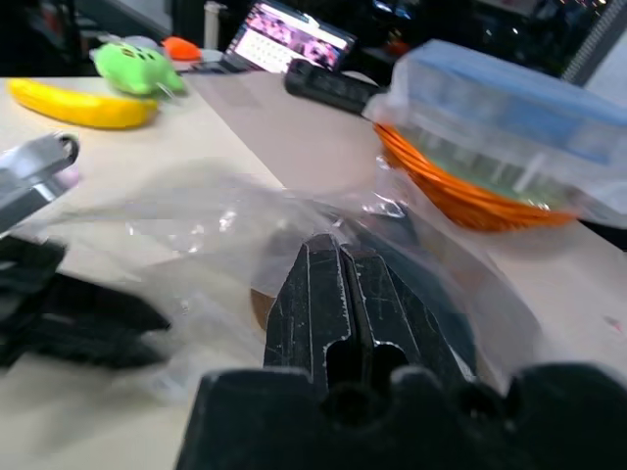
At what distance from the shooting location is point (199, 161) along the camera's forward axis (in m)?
0.43

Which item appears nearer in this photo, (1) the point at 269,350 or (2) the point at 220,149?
(1) the point at 269,350

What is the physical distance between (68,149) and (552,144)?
1.405ft

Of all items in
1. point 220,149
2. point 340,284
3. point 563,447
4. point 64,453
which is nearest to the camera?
point 563,447

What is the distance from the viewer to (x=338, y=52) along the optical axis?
32.38 inches

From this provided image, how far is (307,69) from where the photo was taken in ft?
2.06

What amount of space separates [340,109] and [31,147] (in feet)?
1.78

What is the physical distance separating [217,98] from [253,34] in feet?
1.38

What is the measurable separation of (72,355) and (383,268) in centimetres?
18.3

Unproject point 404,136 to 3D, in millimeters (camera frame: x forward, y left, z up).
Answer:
(439, -108, 110)

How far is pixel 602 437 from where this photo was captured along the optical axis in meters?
0.05

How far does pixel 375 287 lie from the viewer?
75 mm

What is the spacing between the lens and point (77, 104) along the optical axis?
41.3cm

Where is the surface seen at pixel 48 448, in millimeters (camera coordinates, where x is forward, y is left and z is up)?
(199, 136, -113)

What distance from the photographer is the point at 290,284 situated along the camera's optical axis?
0.258ft

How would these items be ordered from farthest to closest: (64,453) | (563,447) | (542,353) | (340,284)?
(542,353) > (64,453) > (340,284) > (563,447)

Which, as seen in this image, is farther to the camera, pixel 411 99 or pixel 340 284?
pixel 411 99

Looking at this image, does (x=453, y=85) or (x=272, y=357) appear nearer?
(x=272, y=357)

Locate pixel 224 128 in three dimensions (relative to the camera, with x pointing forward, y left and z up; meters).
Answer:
(0.505, 0.110, 0.137)

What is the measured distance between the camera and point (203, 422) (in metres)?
0.05

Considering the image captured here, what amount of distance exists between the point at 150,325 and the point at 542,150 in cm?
40.7

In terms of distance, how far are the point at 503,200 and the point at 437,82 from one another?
0.14 meters

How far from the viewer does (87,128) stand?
1.433 ft
